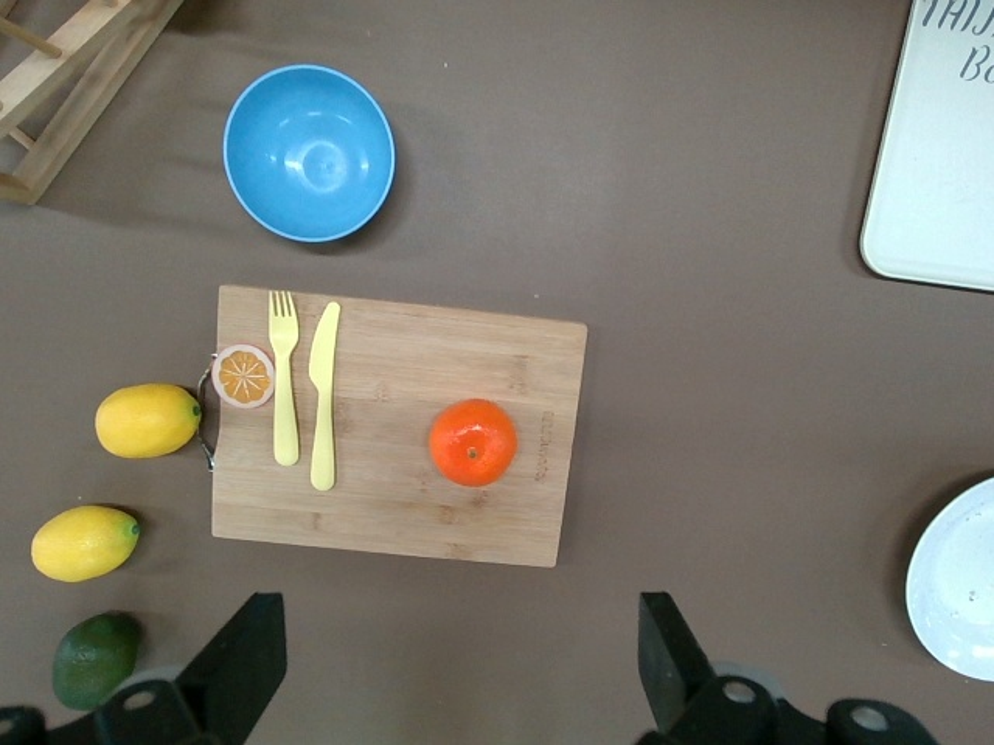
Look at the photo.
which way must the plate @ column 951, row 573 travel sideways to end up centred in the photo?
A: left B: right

A: left

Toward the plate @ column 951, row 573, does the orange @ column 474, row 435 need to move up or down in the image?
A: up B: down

B: down

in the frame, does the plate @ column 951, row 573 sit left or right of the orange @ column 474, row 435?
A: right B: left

A: right

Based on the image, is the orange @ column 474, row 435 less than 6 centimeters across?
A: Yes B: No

B: No

